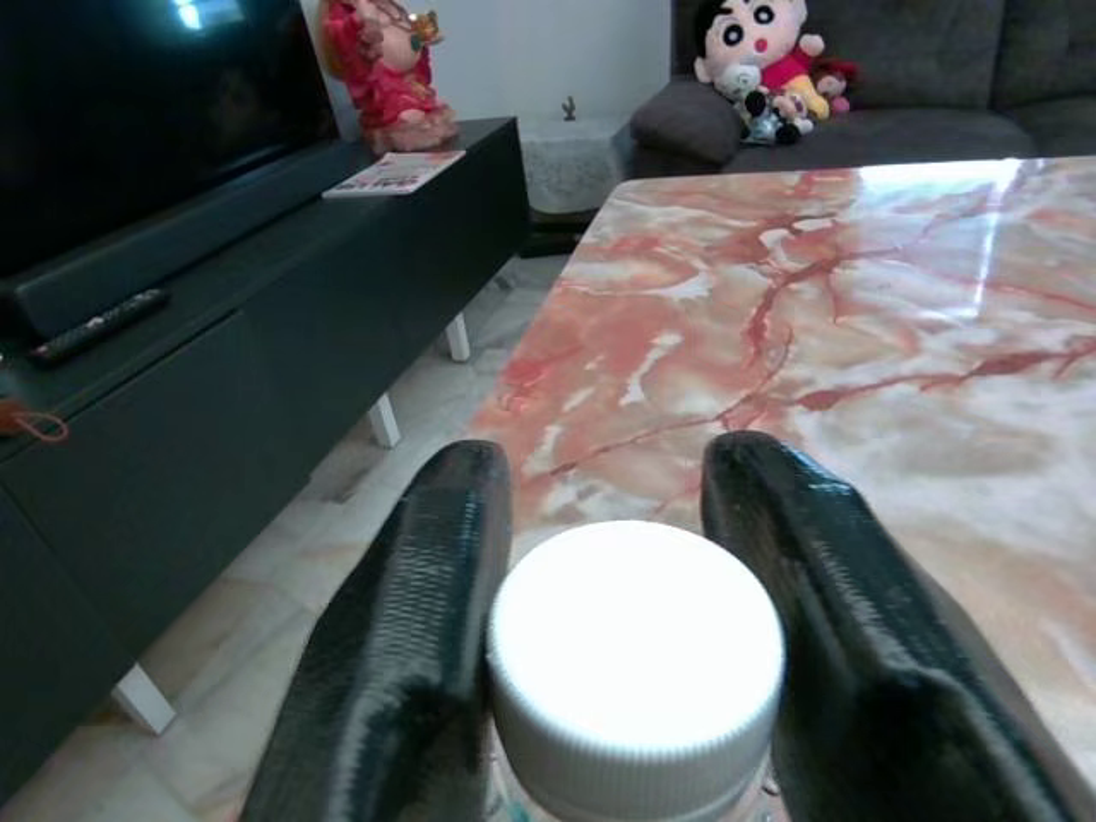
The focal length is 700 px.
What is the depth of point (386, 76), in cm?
147.2
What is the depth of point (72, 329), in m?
0.855
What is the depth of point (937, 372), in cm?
33.3
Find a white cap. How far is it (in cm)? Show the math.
Location: (634, 658)
Endpoints: (490, 671), (783, 671)
Size in pixels = 783 - 490 = 293 px
True size ~ 2.6 cm
Depth = focal length * true size / size in pixels = 700 * 2.6 / 293 = 6.2 cm
